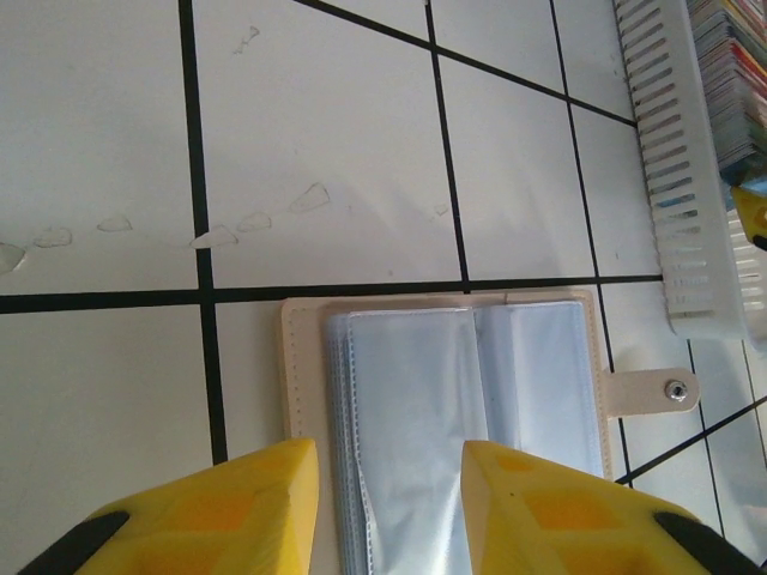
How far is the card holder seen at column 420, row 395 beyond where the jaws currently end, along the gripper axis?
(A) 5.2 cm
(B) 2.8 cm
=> A
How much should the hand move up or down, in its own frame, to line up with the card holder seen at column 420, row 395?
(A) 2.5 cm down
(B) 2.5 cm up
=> A
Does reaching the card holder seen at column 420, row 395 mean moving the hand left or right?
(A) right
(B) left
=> A
